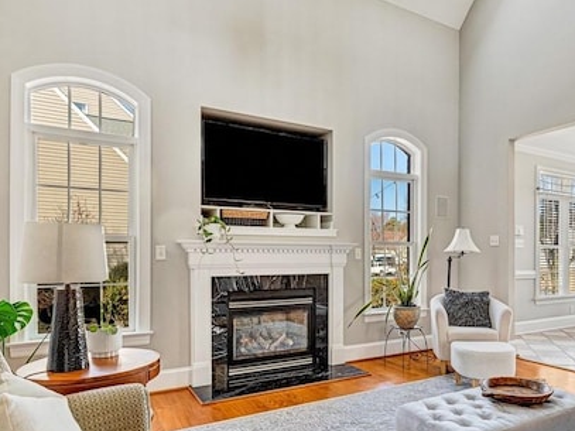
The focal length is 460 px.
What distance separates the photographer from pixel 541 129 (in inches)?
178

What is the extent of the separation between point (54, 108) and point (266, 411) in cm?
281

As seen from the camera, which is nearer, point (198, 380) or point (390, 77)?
point (198, 380)

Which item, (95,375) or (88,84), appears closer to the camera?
(95,375)

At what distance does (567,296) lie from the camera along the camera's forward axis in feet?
21.7

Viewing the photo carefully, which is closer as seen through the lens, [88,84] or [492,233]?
[88,84]

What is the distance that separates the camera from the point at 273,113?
4.49 metres

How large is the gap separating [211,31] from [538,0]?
340 centimetres

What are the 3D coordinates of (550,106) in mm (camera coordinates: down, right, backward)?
(-1119, 2695, -4426)

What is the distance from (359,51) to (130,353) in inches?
150

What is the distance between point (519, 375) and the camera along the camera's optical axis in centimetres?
398

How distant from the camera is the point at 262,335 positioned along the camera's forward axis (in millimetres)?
4360

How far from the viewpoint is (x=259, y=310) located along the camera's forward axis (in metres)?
4.33

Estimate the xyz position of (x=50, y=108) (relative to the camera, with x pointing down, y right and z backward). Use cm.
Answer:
(-80, -178, -383)

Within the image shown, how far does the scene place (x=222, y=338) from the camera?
409 cm

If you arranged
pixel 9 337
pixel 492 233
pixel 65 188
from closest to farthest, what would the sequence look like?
pixel 9 337 → pixel 65 188 → pixel 492 233

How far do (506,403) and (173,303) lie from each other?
281 cm

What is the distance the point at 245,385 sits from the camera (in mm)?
3979

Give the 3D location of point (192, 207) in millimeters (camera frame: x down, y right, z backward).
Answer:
(-64, -799, -4129)

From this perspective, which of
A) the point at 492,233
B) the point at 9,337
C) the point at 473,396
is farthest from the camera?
the point at 492,233

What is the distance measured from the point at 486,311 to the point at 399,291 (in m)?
0.97

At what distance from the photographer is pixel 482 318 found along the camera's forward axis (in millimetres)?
4109

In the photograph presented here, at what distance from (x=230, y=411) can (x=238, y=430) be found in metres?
0.40
